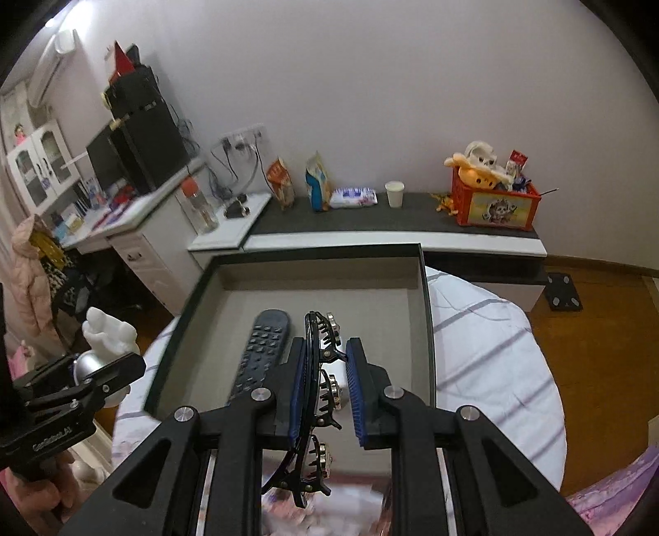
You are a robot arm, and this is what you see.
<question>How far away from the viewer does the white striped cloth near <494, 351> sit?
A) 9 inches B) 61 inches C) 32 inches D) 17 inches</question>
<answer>A)</answer>
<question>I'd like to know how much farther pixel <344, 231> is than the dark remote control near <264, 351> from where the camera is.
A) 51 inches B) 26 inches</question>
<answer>B)</answer>
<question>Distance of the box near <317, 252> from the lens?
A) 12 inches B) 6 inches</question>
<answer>A)</answer>
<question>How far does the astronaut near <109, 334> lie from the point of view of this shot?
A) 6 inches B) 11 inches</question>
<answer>A)</answer>
